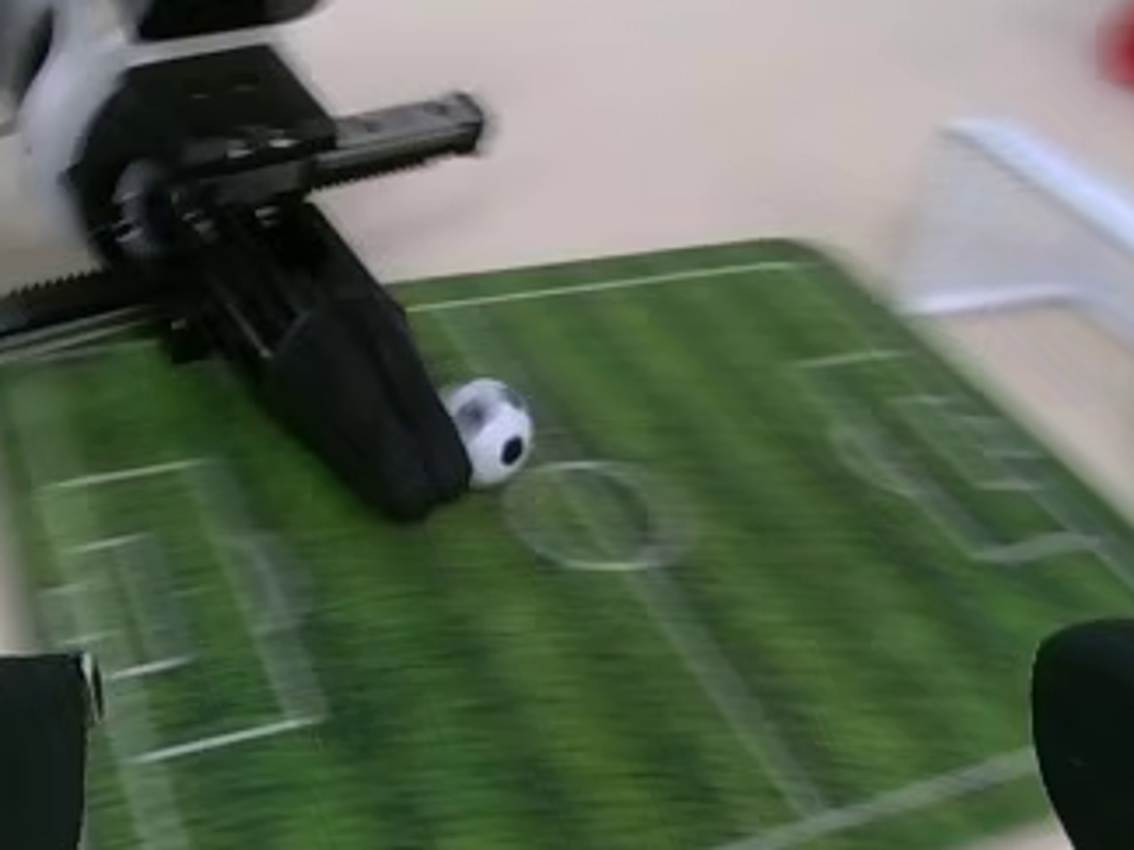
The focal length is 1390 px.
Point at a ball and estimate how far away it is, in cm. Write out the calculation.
Location: (491, 418)
Endpoints: (476, 379), (511, 474)
Apparent span = sqrt((511 - 476)**2 + (474 - 379)**2) = 101 px
True span ~ 2.1 cm
Depth = focal length * true span / apparent span = 1390 * 2.1 / 101 = 28.9 cm
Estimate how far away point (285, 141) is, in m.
0.280
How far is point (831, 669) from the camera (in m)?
0.263
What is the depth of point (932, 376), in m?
0.349
